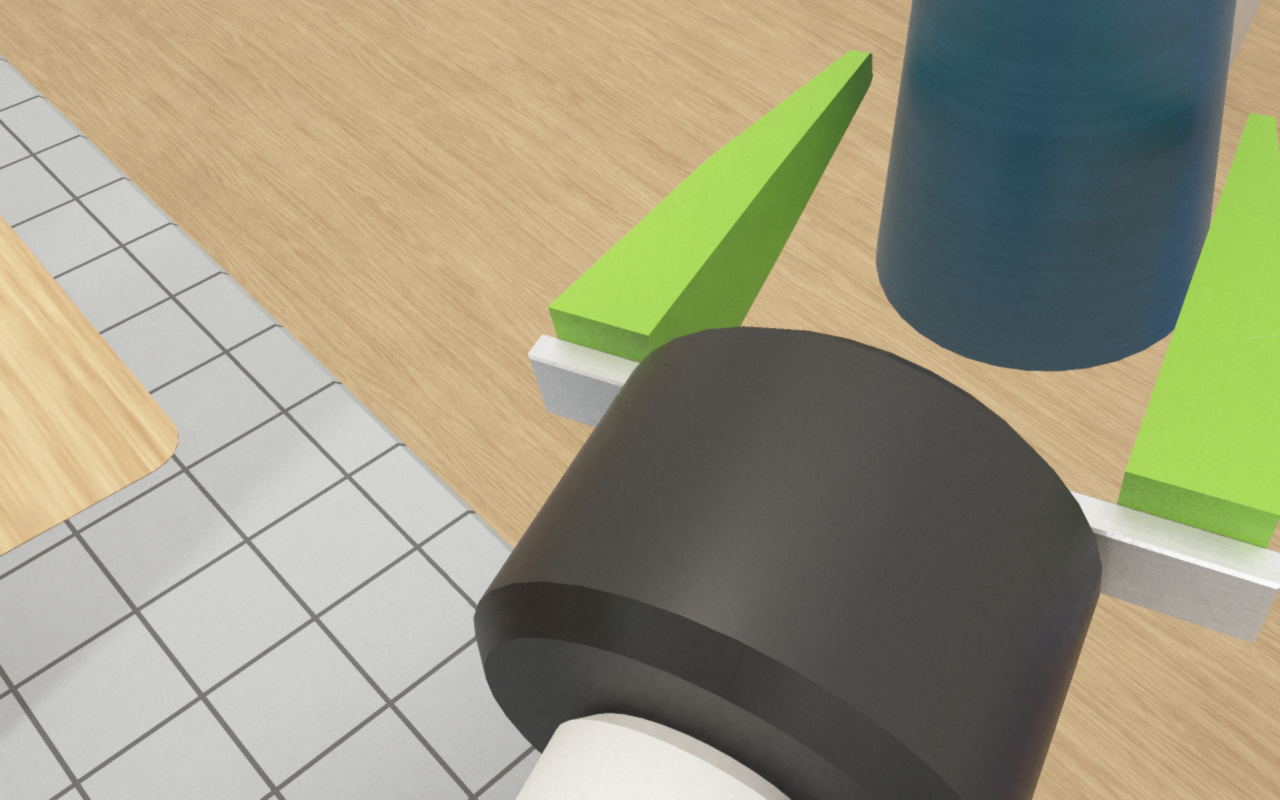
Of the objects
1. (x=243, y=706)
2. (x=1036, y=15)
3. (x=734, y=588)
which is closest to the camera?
(x=734, y=588)

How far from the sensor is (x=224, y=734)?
0.793 ft

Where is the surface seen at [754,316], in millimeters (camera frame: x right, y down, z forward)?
(125, -91, 1288)

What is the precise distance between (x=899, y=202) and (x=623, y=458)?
0.448 feet

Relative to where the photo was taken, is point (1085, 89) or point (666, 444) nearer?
point (666, 444)

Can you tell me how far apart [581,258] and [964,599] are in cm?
121.6

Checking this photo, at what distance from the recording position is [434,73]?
5.135 ft

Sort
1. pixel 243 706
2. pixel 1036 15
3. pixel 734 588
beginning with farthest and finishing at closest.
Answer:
pixel 243 706 > pixel 1036 15 > pixel 734 588

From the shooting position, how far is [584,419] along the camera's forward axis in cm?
21.5

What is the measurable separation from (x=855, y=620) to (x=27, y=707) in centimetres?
19.1

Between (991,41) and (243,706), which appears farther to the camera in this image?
(243,706)

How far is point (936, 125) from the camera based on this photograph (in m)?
0.24

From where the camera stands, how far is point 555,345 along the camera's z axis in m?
0.21

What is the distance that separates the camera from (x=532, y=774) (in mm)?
154

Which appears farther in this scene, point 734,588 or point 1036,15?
point 1036,15

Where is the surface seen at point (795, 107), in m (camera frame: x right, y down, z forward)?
(0.032, -0.060, 0.244)

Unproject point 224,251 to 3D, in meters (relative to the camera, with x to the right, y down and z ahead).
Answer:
(-0.466, -0.167, 1.322)

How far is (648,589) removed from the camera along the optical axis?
13.7 cm

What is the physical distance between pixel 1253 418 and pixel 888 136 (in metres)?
1.41

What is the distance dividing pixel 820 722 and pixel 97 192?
302 mm

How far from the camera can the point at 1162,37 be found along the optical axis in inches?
8.33

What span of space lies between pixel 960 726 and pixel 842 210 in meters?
1.32

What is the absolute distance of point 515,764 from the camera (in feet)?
0.79
